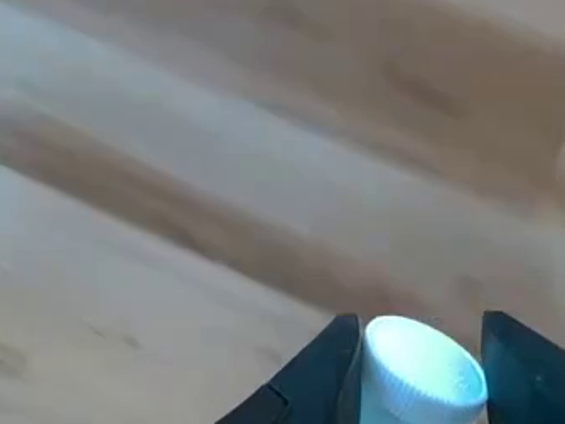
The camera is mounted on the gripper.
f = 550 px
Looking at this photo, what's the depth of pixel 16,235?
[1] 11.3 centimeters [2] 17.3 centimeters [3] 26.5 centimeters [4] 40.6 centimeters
[2] 17.3 centimeters
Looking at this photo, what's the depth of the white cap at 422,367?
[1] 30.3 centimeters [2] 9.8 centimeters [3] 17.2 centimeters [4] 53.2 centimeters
[2] 9.8 centimeters
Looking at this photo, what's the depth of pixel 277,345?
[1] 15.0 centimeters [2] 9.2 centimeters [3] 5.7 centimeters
[1] 15.0 centimeters
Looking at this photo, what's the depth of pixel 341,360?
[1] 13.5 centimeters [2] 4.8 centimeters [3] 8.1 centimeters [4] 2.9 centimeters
[3] 8.1 centimeters
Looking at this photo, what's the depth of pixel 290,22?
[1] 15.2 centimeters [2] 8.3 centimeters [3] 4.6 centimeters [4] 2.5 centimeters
[1] 15.2 centimeters
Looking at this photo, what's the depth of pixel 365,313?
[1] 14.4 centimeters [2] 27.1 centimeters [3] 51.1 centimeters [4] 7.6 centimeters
[1] 14.4 centimeters
